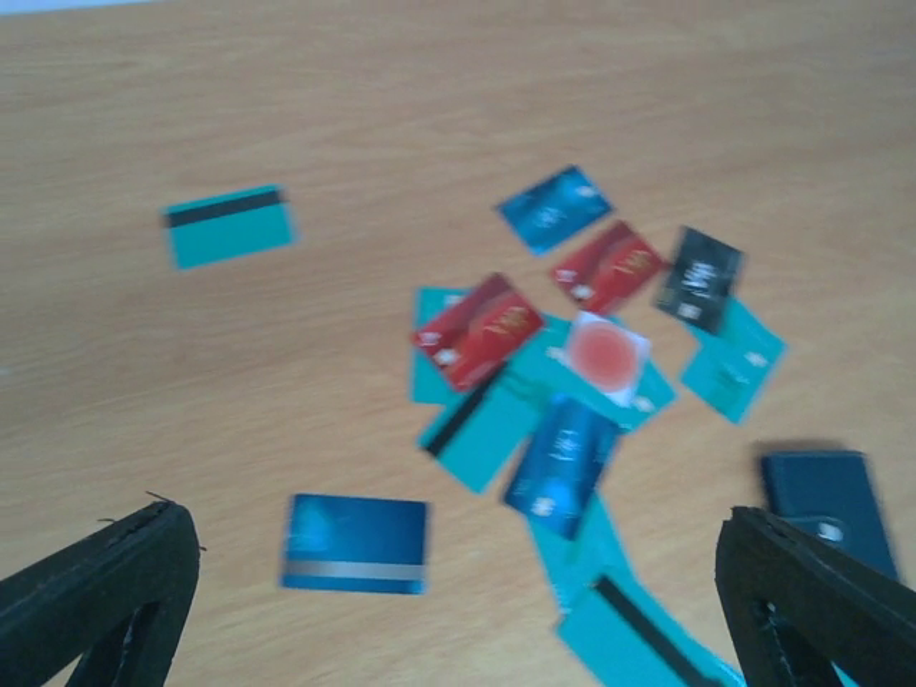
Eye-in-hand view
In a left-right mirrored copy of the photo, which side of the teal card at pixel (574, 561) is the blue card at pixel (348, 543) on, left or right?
right
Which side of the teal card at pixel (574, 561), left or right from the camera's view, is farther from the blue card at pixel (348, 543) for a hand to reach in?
right
